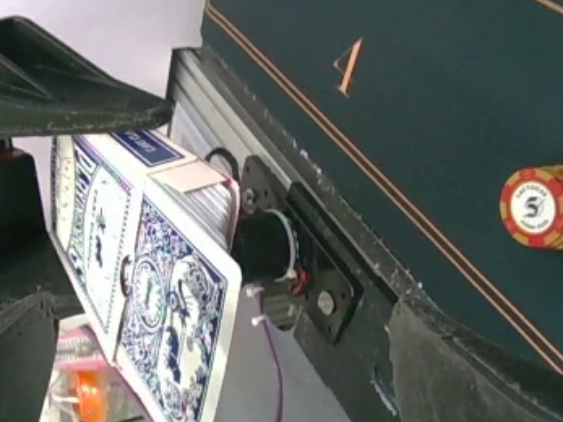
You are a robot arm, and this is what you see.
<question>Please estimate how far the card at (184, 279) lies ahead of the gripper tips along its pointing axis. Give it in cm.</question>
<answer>1.3 centimeters</answer>
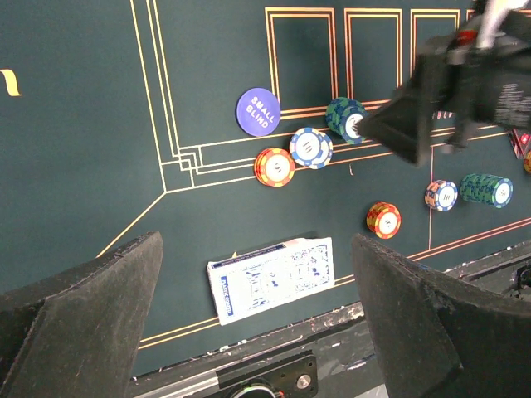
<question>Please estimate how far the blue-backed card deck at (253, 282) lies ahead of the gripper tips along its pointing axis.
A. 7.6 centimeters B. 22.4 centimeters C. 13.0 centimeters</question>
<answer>A. 7.6 centimeters</answer>
